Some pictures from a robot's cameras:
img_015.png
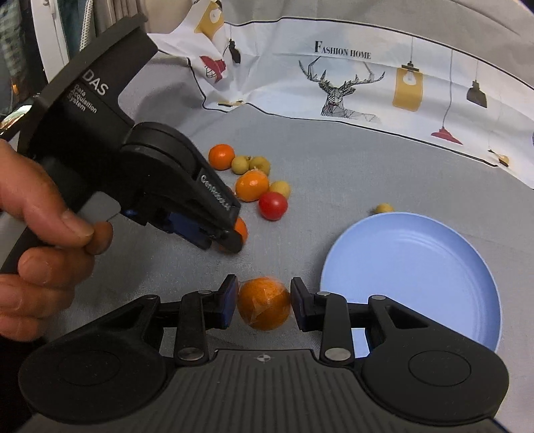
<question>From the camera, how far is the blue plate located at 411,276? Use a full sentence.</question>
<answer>In camera coordinates, the blue plate located at 411,276 has a depth of 8.6 in.</answer>
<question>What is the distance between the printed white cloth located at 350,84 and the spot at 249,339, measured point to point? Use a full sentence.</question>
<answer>The straight-line distance between the printed white cloth located at 350,84 and the spot at 249,339 is 20.2 in.</answer>
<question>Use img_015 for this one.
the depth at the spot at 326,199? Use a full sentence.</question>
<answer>The camera depth at the spot at 326,199 is 12.0 in.</answer>
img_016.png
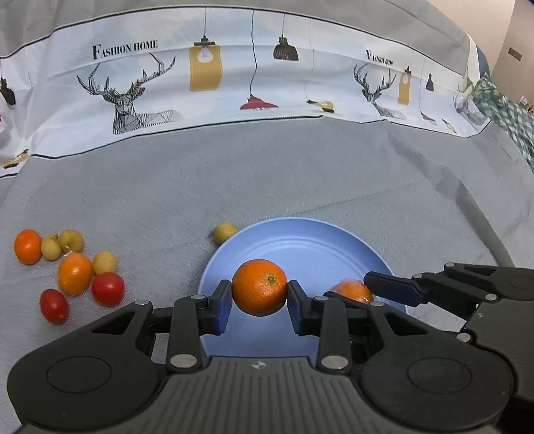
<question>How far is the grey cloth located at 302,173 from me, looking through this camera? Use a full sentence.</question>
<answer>The camera is separated from the grey cloth located at 302,173 by 14.5 in.</answer>
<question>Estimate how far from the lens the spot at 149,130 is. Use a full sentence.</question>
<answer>The range from the camera to the spot at 149,130 is 14.6 in.</answer>
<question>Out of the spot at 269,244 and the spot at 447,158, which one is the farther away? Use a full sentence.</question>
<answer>Depth comparison of the spot at 269,244 and the spot at 447,158: the farther is the spot at 447,158.</answer>
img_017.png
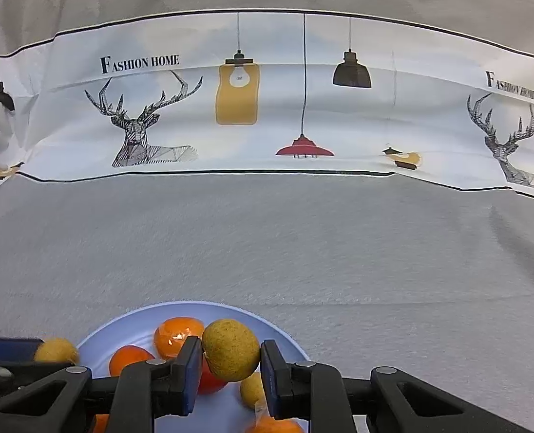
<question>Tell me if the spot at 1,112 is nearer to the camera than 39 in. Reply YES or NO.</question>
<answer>YES</answer>
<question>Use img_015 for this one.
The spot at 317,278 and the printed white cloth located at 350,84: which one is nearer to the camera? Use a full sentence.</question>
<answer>For the spot at 317,278 versus the printed white cloth located at 350,84, closer to the camera is the spot at 317,278.</answer>
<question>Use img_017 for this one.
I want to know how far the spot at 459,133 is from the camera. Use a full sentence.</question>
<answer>The spot at 459,133 has a depth from the camera of 21.6 in.</answer>
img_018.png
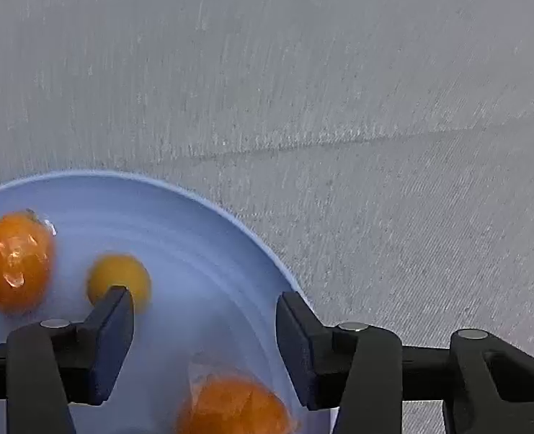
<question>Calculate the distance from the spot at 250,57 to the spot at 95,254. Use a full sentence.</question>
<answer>The segment joining the spot at 250,57 and the spot at 95,254 has a length of 5.5 in.</answer>
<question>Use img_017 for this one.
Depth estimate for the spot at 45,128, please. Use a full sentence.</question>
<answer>The estimated depth of the spot at 45,128 from the camera is 21.4 in.</answer>
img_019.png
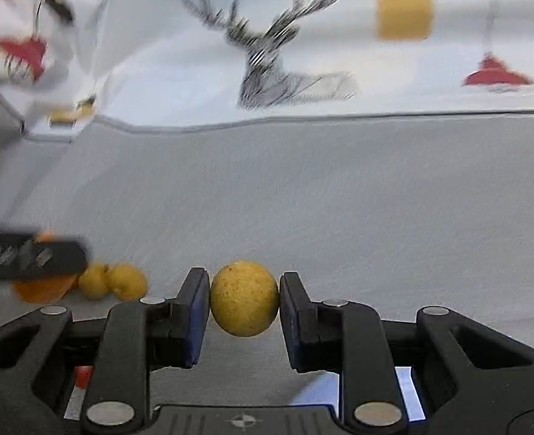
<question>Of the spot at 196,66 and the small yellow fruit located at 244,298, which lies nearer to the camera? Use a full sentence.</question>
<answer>Of the small yellow fruit located at 244,298 and the spot at 196,66, the one nearer the lens is the small yellow fruit located at 244,298.</answer>
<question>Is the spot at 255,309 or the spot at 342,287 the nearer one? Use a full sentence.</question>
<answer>In the depth comparison of the spot at 255,309 and the spot at 342,287, the closer one is the spot at 255,309.</answer>
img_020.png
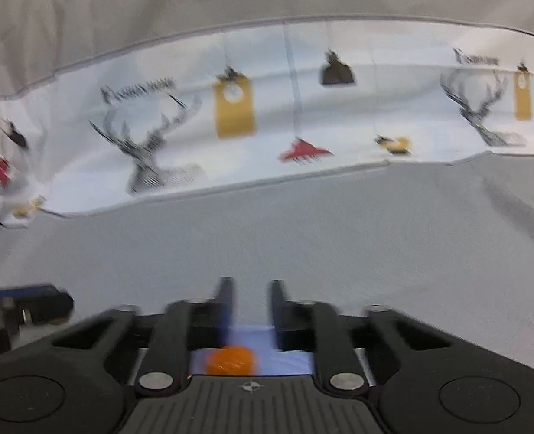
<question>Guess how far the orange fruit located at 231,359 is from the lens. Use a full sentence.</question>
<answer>The distance between the lens and the orange fruit located at 231,359 is 9.2 in.</answer>
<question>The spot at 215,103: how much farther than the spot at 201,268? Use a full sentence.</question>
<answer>From the camera, the spot at 215,103 is more distant than the spot at 201,268 by 5.8 in.</answer>
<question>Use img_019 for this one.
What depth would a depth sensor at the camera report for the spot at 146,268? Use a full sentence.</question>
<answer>The spot at 146,268 sits 13.4 in from the camera.</answer>
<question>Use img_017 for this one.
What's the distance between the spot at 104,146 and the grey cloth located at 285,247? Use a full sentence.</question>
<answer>distance from the spot at 104,146 to the grey cloth located at 285,247 is roughly 13.7 in</answer>
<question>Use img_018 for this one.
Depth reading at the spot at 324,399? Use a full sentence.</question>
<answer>Judging by eye, the spot at 324,399 is 3.8 in from the camera.</answer>
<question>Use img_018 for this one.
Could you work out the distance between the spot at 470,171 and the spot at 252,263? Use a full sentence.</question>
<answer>The 3D distance between the spot at 470,171 and the spot at 252,263 comes to 5.0 in.</answer>
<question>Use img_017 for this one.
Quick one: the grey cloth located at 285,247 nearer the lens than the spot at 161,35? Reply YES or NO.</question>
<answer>YES</answer>
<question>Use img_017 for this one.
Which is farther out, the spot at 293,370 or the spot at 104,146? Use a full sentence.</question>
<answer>Seen from the camera, of the spot at 293,370 and the spot at 104,146 the further one is the spot at 104,146.</answer>
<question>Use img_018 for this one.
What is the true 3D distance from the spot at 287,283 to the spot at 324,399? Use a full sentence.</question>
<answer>The distance of the spot at 287,283 from the spot at 324,399 is about 4.2 in.</answer>
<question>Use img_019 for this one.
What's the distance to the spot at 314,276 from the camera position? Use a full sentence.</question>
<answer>From the lens, the spot at 314,276 is about 12.6 in away.</answer>
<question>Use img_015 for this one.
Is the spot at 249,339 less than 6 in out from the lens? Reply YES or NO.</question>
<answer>NO</answer>
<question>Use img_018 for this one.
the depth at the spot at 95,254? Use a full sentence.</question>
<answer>The estimated depth of the spot at 95,254 from the camera is 8.8 in.</answer>
